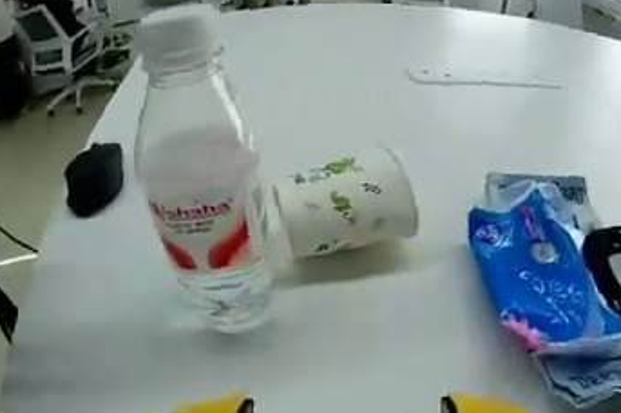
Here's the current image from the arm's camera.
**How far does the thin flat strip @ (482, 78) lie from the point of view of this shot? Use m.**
Its depth is about 0.539 m.

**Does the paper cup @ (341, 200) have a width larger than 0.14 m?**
no

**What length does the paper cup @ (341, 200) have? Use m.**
Around 0.083 m long.

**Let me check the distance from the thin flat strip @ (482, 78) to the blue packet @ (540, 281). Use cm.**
Roughly 42.4 cm in a straight line.

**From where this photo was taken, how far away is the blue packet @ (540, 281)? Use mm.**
226 mm or so.

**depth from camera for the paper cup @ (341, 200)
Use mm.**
231 mm from the camera.

